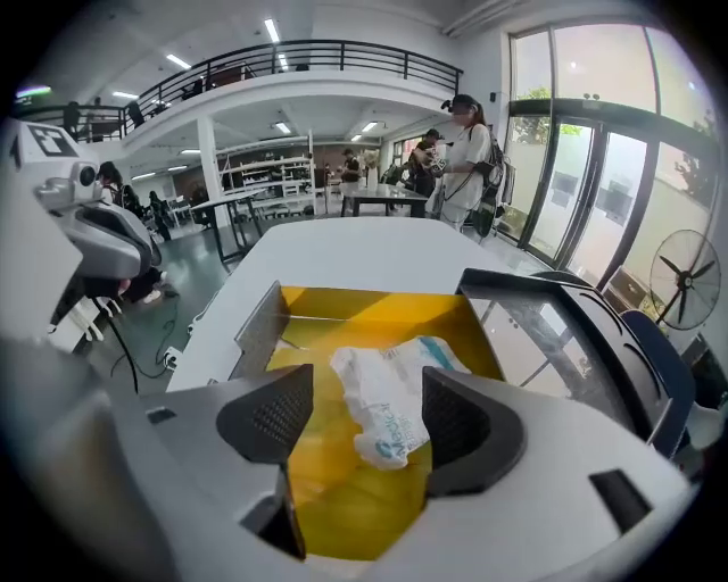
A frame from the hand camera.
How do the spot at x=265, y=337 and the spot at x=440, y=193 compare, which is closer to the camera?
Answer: spot at x=265, y=337
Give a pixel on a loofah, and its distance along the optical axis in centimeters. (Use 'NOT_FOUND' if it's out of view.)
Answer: NOT_FOUND
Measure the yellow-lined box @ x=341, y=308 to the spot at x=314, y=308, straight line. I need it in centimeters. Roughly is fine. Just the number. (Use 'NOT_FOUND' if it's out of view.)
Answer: 3
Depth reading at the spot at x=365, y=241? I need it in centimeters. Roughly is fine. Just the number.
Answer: 41
